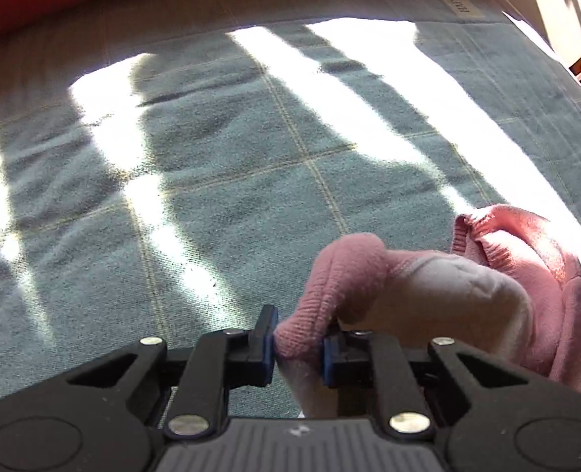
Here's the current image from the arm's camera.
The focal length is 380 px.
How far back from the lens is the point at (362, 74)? 38.9 cm.
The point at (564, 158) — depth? 41.1 cm.
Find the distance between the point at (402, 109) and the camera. 37.8 cm.
